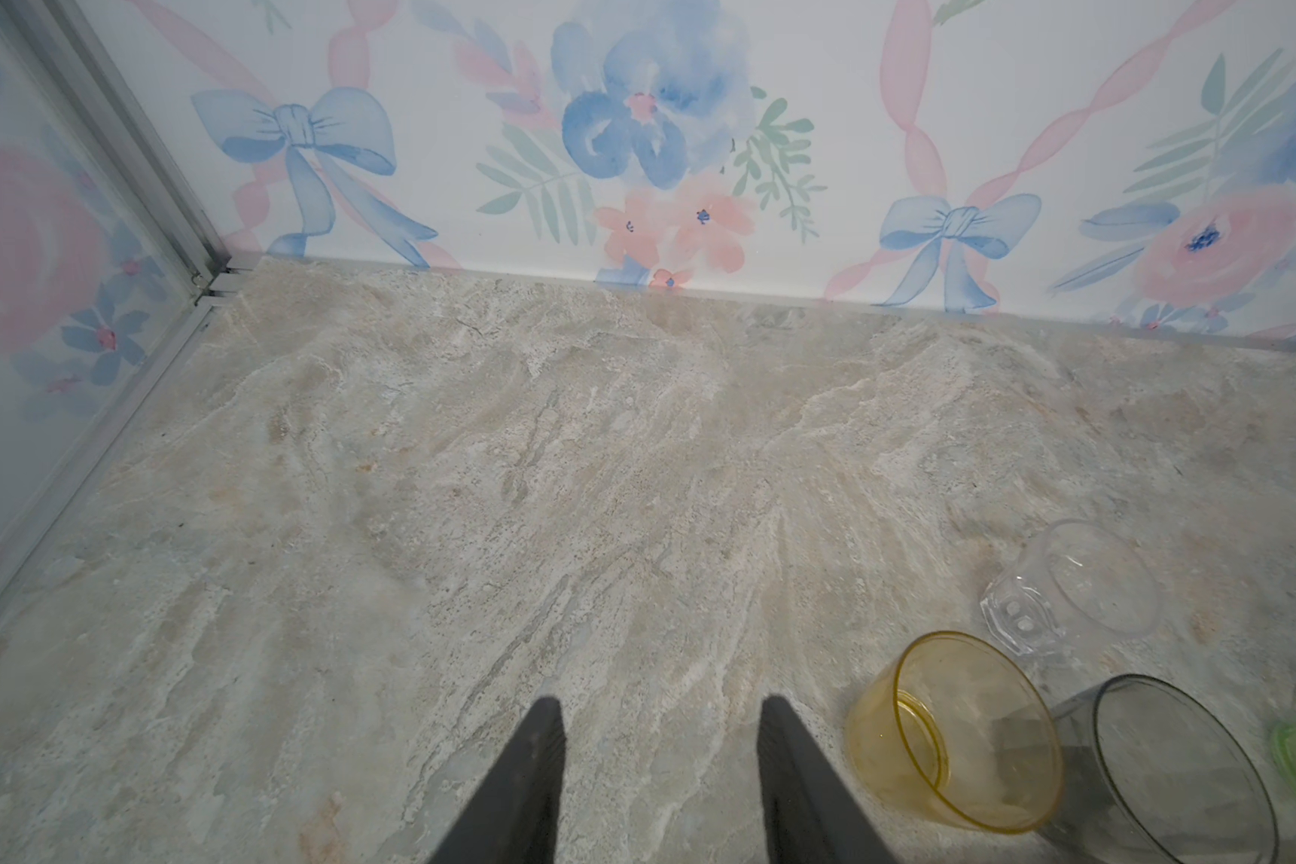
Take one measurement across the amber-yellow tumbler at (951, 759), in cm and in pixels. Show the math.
Physical size ≈ 8.1 cm
Edges: (909, 810), (1023, 675)
Size in pixels = √((1023 - 909)² + (810 - 675)²) = 177 px
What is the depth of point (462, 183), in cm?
43.8
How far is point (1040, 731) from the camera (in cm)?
23.2
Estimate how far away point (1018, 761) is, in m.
0.241
